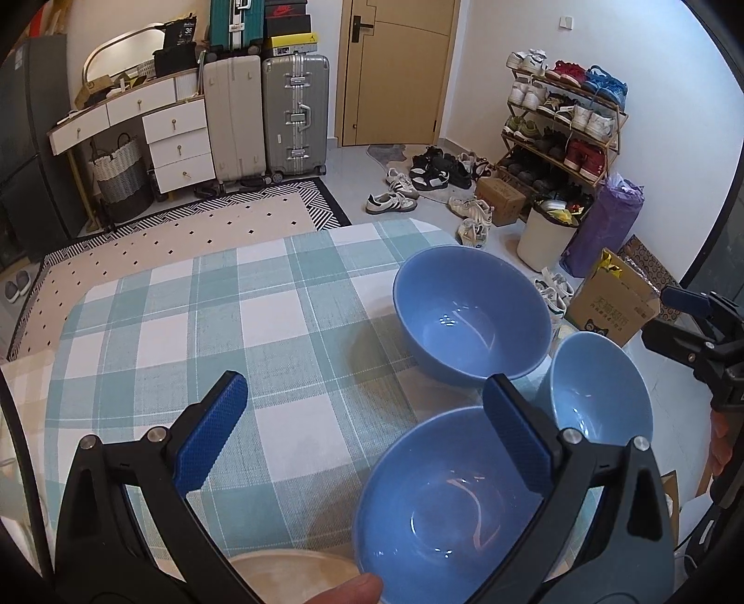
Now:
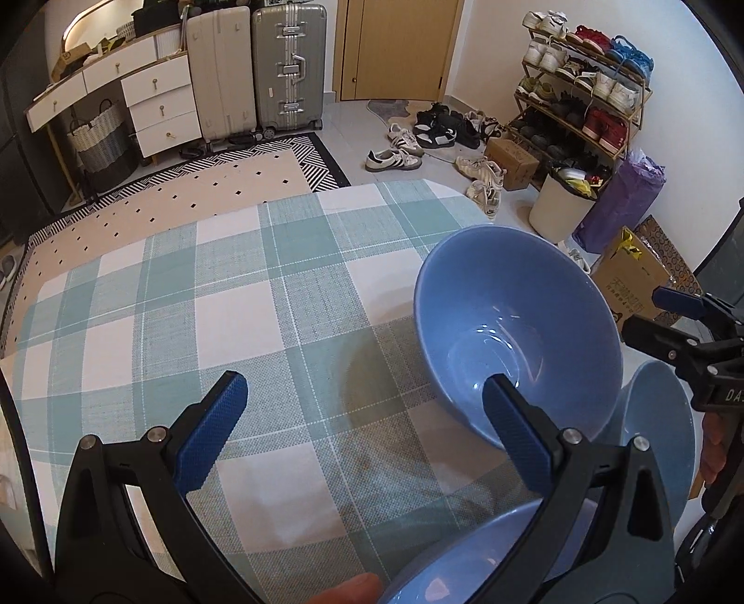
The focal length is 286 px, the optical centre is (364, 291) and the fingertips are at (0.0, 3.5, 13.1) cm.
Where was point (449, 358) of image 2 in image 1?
[424, 334]
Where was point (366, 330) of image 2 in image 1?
[366, 321]
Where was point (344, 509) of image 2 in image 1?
[350, 442]
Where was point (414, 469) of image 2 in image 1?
[401, 414]
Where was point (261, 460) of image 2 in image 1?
[289, 406]
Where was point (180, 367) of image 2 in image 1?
[229, 346]
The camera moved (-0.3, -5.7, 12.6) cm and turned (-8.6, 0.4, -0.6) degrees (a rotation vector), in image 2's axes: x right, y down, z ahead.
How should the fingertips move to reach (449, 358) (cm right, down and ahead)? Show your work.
In image 1: (424, 334)
Lens distortion: small
With the camera's turn undone = (424, 334) rotated by (8.6, -0.4, 0.6) degrees = (421, 291)
Parallax in y = 291 - 358 = -67 px
Pixels from centre = 291 - 291 = 0 px
Depth = (focal length * move down - pixels from centre * move ahead) / parallax = (286 * (-5.7) - 0 * 12.6) / (-67) = (-1630.2 - 0) / (-67) = -1630.2 / (-67) = 24.3 cm
Right of the camera ≈ 7.6 cm
Down from the camera ≈ 6.0 cm
Offset = (right, down, depth) - fingertips = (7.6, 6.0, 24.3) - (0.0, 3.5, 13.1) = (7.6, 2.5, 11.2) cm
If I closed now, would that point be between the fingertips? no
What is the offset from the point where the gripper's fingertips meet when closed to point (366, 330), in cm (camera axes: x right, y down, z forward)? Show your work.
In image 1: (366, 321)
Lens distortion: small
With the camera's turn undone = (366, 321) rotated by (8.6, -0.4, 0.6) degrees = (364, 278)
Parallax in y = 278 - 330 = -52 px
Pixels from centre = 278 - 291 = -13 px
Depth = (focal length * move down - pixels from centre * move ahead) / parallax = (286 * (-5.7) - (-13) * 12.6) / (-52) = (-1630.2 - (-163.8)) / (-52) = -1466.4 / (-52) = 28.2 cm
Right of the camera = (x - centre x) * depth / focal length = (366 - 364) * 28.2 / 286 = 0.2 cm
Down from the camera = (y - centre y) * depth / focal length = (330 - 291) * 28.2 / 286 = 3.8 cm
Offset = (right, down, depth) - fingertips = (0.2, 3.8, 28.2) - (0.0, 3.5, 13.1) = (0.2, 0.3, 15.1) cm
If I closed now, would that point be between the fingertips? no
